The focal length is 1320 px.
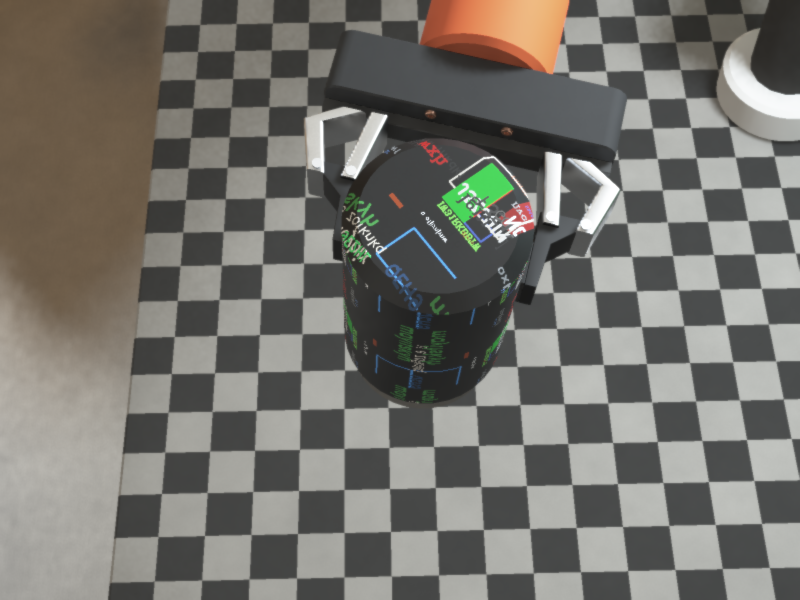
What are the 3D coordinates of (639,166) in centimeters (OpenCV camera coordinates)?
(18.5, -10.3, 102.1)

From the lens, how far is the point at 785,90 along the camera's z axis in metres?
1.009

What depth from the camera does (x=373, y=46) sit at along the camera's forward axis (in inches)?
22.85

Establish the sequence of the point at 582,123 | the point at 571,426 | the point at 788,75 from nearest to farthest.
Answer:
the point at 582,123
the point at 571,426
the point at 788,75

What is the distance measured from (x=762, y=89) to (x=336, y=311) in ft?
1.223

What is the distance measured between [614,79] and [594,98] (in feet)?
1.674

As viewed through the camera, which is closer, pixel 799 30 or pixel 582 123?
pixel 582 123

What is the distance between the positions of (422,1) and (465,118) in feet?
1.877

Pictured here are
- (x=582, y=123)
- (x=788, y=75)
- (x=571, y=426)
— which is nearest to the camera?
(x=582, y=123)

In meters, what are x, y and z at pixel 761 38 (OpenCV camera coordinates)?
(0.273, -0.198, 0.996)

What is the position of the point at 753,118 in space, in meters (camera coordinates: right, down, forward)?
(0.273, -0.140, 1.019)

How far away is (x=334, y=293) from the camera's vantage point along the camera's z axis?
0.961 m

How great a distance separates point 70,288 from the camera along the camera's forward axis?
77.20 inches

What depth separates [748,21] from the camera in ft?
3.615

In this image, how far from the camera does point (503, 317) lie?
528mm

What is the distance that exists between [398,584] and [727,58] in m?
0.492

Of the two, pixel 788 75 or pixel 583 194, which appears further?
pixel 788 75

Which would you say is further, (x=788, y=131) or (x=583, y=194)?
(x=788, y=131)

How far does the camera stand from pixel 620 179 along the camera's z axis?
1014 millimetres

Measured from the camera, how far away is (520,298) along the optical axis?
0.565 meters

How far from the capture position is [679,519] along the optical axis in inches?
34.05

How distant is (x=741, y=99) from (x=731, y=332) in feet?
0.639

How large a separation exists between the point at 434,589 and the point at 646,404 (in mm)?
199
